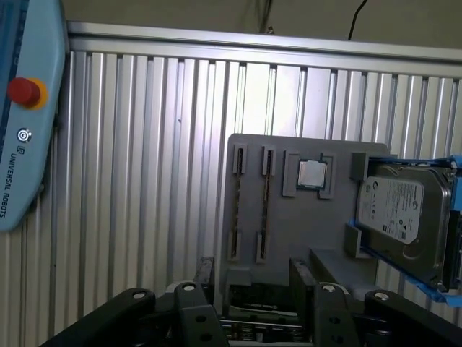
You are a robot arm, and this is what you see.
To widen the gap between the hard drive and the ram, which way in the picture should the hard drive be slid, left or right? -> right
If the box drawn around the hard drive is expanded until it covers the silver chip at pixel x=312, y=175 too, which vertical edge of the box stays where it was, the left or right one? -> right
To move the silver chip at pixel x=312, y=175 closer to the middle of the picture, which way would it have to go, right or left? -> left
